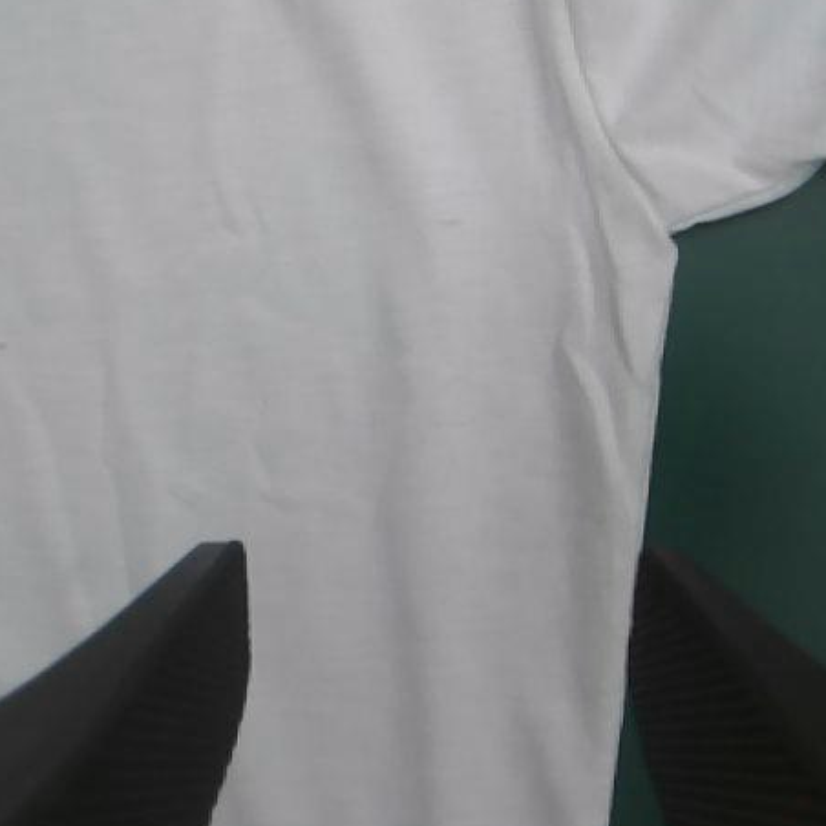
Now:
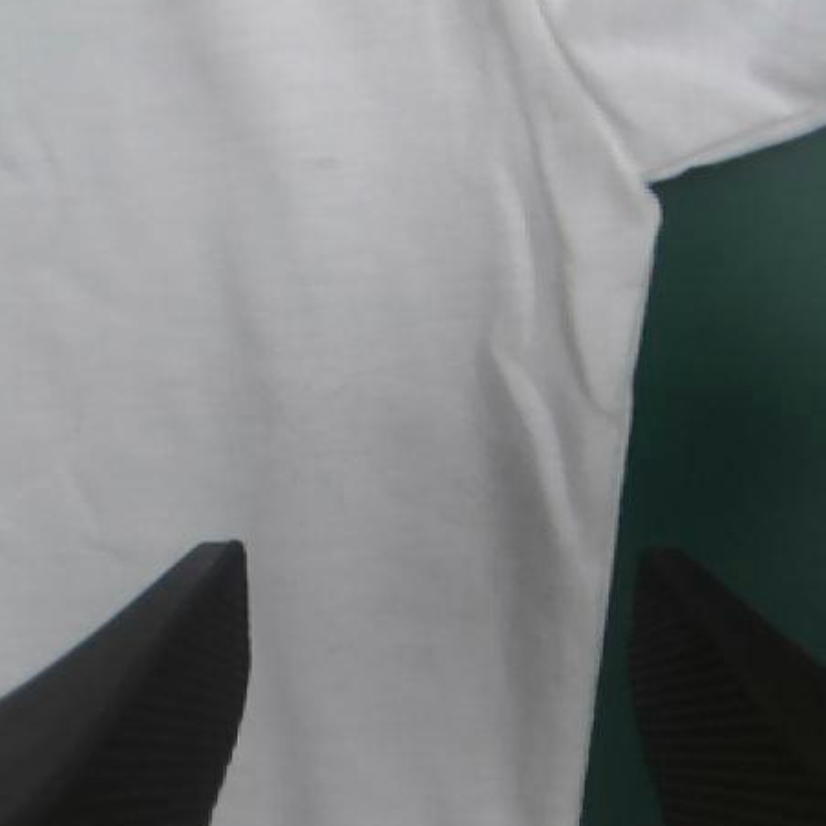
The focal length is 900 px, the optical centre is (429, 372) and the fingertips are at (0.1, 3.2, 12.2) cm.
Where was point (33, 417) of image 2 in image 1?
[229, 404]
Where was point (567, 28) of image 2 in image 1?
[617, 135]
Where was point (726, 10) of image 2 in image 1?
[717, 125]
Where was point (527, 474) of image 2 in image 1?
[588, 433]
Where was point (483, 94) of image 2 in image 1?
[561, 178]
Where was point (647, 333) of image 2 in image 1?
[670, 334]
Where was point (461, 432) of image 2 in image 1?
[541, 407]
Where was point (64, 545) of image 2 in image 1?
[243, 500]
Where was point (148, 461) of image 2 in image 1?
[312, 434]
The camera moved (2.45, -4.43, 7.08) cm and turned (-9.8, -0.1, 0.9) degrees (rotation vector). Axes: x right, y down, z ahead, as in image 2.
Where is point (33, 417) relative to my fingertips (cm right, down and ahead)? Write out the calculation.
In image 1: (229, 404)
Lens distortion: small
Corrected for the turn = (229, 404) rotated by (9.8, 0.1, -0.9) degrees = (228, 252)
Shift in x = 228 - 33 = 195 px
Pixels from centre = 228 - 429 = -201 px
Depth = (focal length * move right - pixels from centre * move ahead) / shift = (900 * 2.45 - (-201) * 7.08) / 195 = (2205 - (-1423.08)) / 195 = 3628.08 / 195 = 18.6 cm
Right of the camera = (x - centre x) * depth / focal length = (33 - 429) * 18.6 / 900 = -8.2 cm
Down from the camera = (y - centre y) * depth / focal length = (417 - 372) * 18.6 / 900 = 0.9 cm
Offset = (right, down, depth) - fingertips = (-8.2, 0.9, 18.6) - (0.1, 3.2, 12.2) = (-8.3, -2.3, 6.4) cm
Between the fingers? no
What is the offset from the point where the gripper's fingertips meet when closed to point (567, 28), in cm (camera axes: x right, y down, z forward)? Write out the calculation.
In image 1: (617, 135)
Lens distortion: small
Corrected for the turn = (617, 135) rotated by (9.8, 0.1, -0.9) degrees = (625, -43)
Shift in y = -43 - 28 = -71 px
Pixels from centre = -43 - 372 = -415 px
Depth = (focal length * move down - pixels from centre * move ahead) / shift = (900 * (-4.43) - (-415) * 7.08) / (-71) = (-3987 - (-2938.2)) / (-71) = -1048.8 / (-71) = 14.8 cm
Right of the camera = (x - centre x) * depth / focal length = (567 - 429) * 14.8 / 900 = 2.3 cm
Down from the camera = (y - centre y) * depth / focal length = (28 - 372) * 14.8 / 900 = -5.7 cm
Offset = (right, down, depth) - fingertips = (2.3, -5.7, 14.8) - (0.1, 3.2, 12.2) = (2.2, -8.9, 2.6) cm
Between the fingers? no
